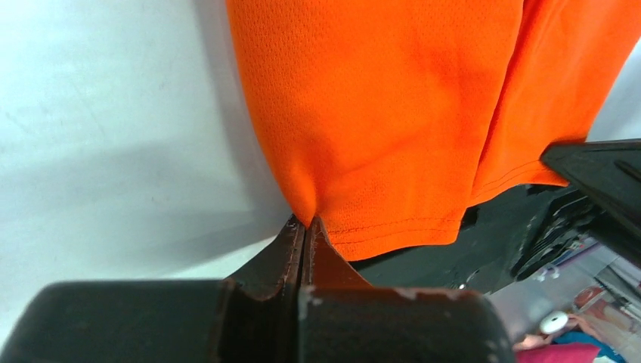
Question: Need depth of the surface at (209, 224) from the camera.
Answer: The camera is 133 mm from the surface at (209, 224).

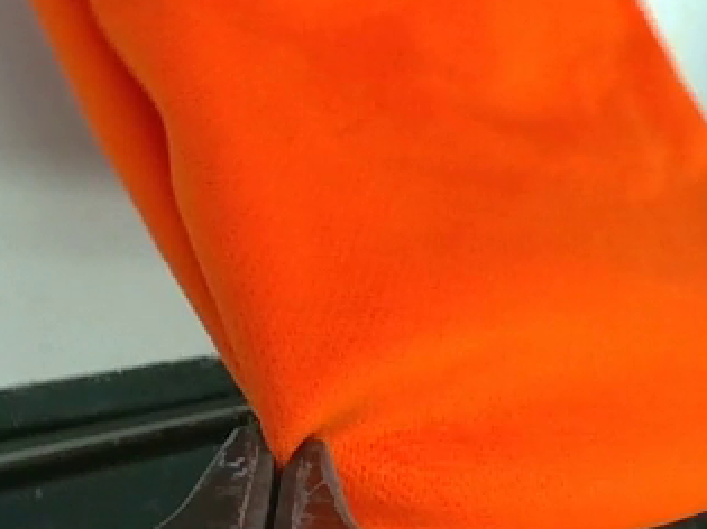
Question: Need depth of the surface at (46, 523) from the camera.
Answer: The camera is 294 mm from the surface at (46, 523).

